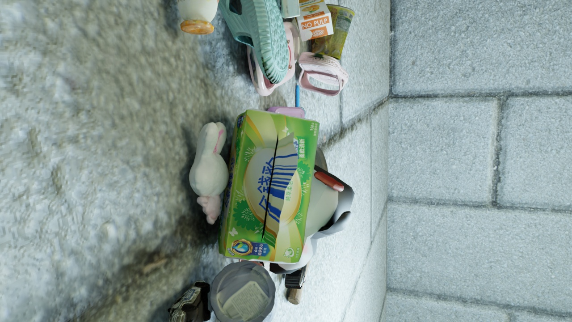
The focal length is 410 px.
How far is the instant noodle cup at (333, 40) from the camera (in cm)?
93.4
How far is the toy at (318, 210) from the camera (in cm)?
67.2
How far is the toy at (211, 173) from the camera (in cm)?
50.6
